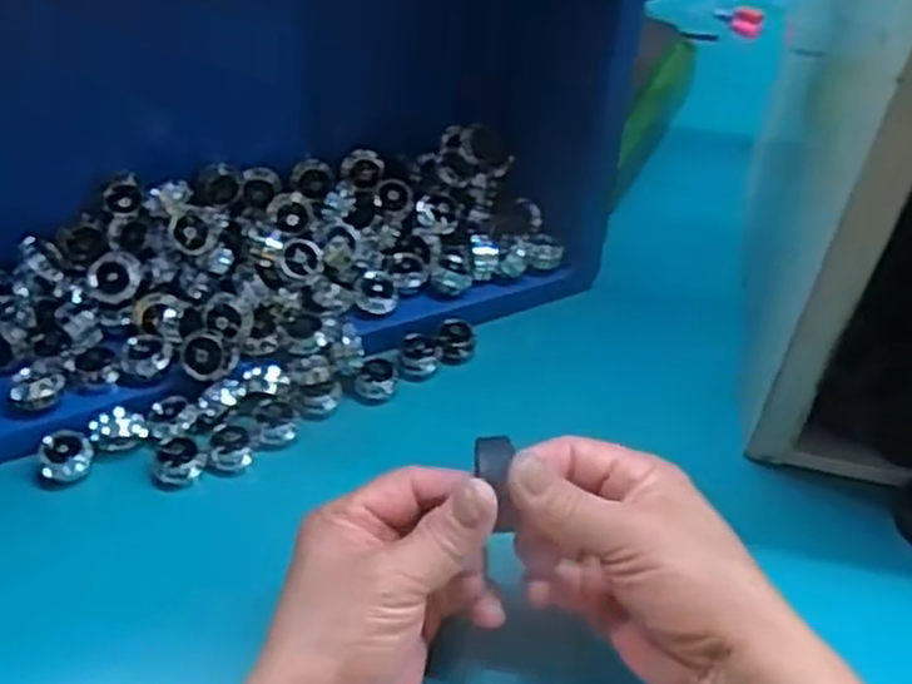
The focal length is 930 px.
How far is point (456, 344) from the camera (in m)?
0.52
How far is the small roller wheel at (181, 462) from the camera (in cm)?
44.3
